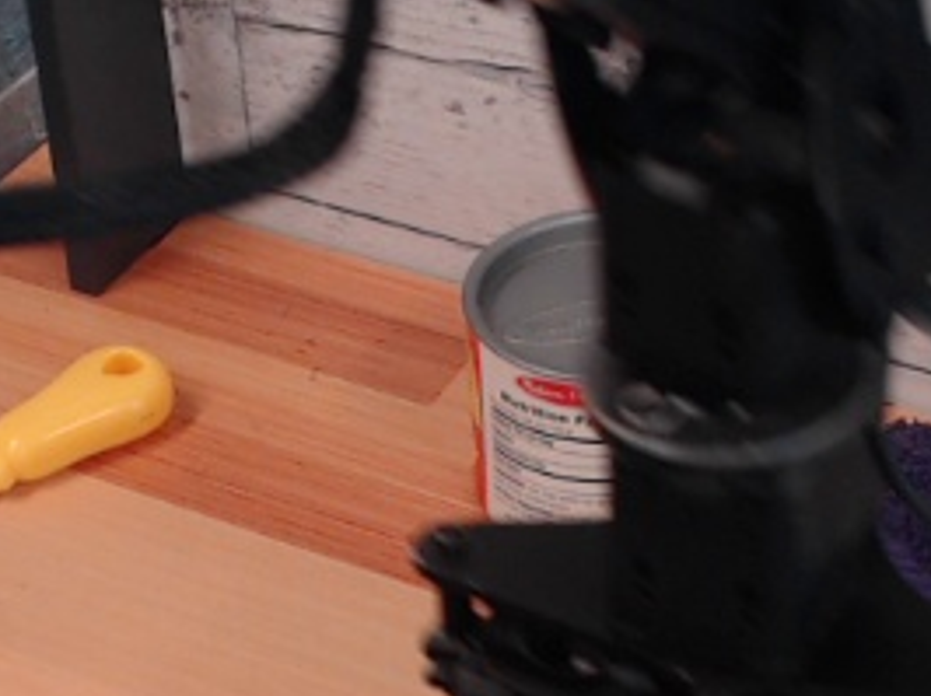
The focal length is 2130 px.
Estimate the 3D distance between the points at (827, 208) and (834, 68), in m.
0.020
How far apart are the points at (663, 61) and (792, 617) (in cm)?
8.0
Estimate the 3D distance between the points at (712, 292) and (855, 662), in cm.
6.6
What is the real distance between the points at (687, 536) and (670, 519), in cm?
0.4
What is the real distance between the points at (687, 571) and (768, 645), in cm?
1.6
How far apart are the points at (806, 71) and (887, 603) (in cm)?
8.2
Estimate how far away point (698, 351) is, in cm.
28.2
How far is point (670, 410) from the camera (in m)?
0.287
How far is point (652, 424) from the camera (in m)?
0.284
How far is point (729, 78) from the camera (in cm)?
28.6
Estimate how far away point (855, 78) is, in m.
0.250
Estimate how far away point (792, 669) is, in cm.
31.3
